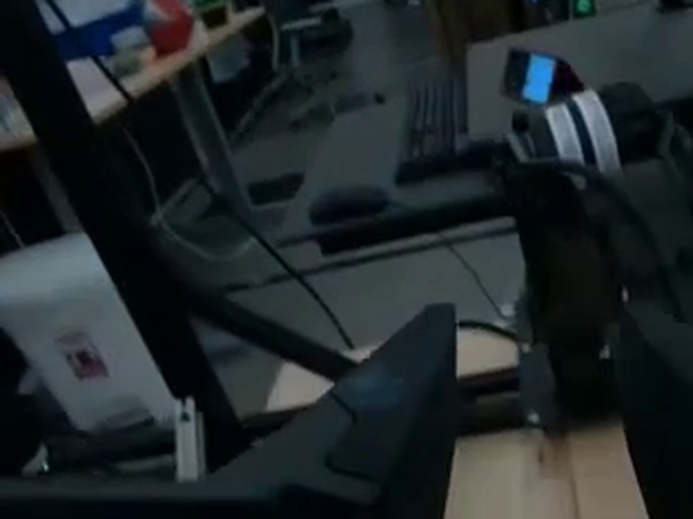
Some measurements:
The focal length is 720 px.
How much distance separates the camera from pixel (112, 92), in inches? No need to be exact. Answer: Approx. 92 inches
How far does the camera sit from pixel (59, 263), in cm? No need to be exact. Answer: Approx. 220 centimeters
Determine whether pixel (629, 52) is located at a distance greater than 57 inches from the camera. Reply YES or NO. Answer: NO
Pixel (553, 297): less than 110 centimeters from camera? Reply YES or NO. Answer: YES
